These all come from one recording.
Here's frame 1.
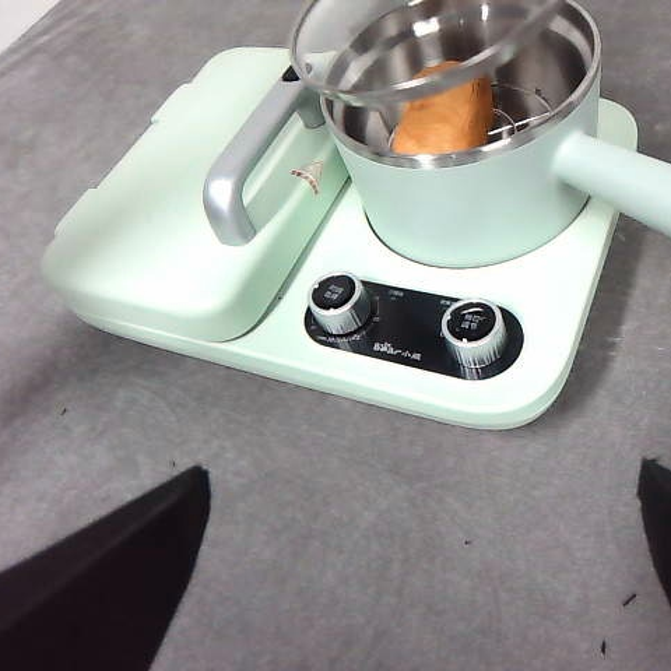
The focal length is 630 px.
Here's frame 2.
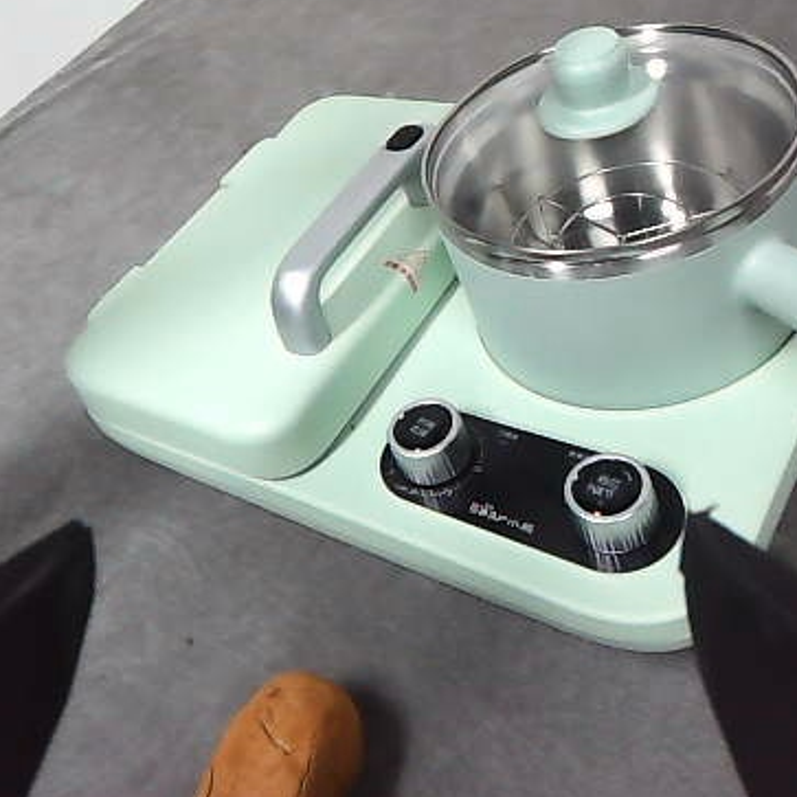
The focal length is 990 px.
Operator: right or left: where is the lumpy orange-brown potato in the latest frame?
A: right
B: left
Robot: B: left
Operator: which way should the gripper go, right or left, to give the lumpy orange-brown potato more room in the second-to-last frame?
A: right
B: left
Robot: B: left
